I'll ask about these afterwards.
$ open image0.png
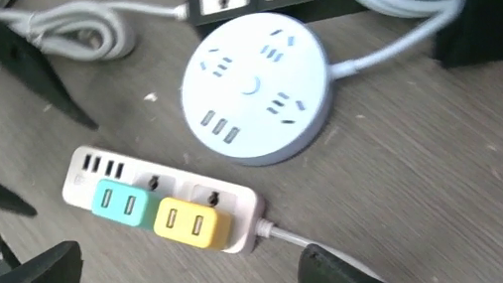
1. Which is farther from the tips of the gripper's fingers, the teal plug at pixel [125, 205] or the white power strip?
white power strip
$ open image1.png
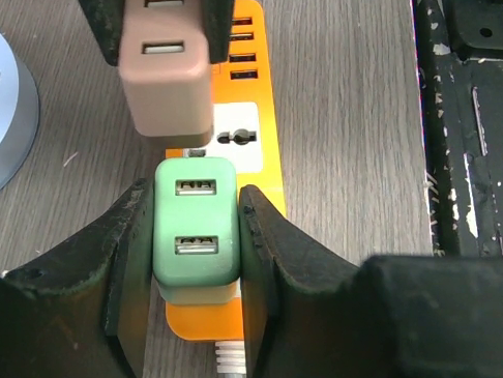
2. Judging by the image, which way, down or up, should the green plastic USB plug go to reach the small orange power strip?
down
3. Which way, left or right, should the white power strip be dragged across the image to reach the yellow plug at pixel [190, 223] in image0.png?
right
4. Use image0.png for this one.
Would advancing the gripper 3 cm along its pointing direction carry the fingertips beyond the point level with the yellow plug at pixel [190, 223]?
no
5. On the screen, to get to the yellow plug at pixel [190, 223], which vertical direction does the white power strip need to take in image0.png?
down
